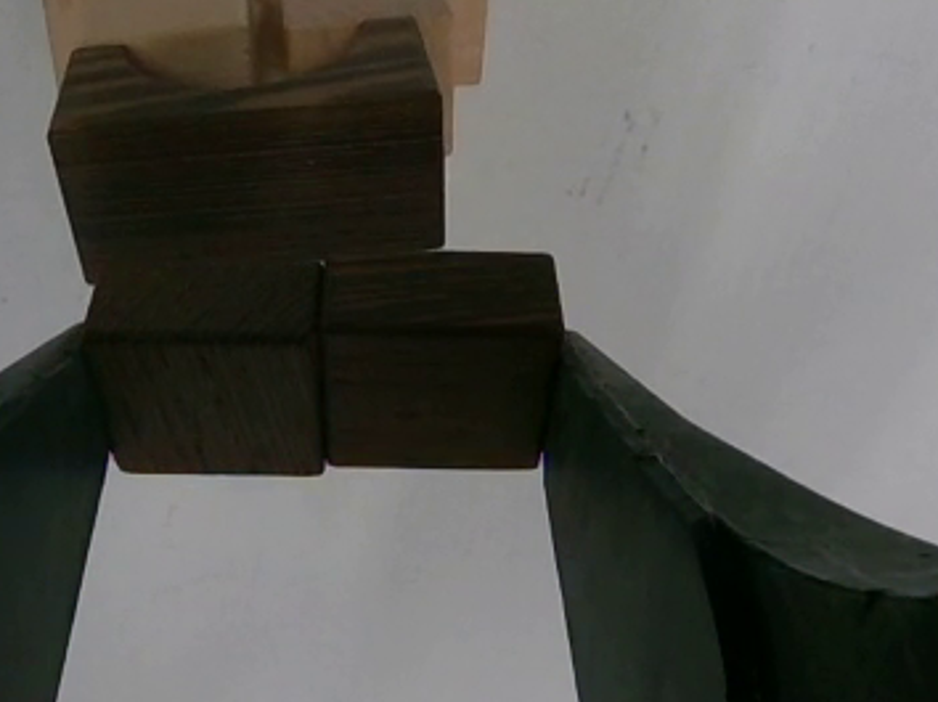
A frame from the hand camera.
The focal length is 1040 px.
A gripper closing on the dark brown block at column 443, row 337 needs an opening of about 0.03 m.
Between the light tan block at column 186, row 19 and the dark brown block at column 443, row 337, the one that comes first in depth is the dark brown block.
